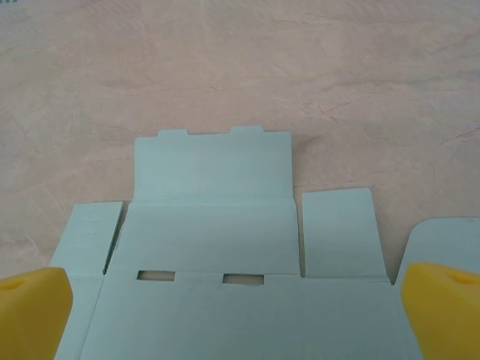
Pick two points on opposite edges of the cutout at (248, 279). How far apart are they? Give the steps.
Physical size ≈ 2.0 cm
Opposite edges: (223, 278), (263, 280)
Size in pixels = √((263 - 223)² + (280 - 278)²) = 40 px
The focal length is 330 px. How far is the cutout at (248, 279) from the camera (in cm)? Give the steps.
Distance = focal length · physical size / size in pixels = 330 · 2.0 / 40 = 16.5 cm
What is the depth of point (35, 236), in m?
0.200
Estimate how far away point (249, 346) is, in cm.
14.6
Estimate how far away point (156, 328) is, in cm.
15.6
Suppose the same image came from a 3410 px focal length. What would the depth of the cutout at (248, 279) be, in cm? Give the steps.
Distance = focal length · physical size / size in pixels = 3410 · 2.0 / 40 = 170.5 cm
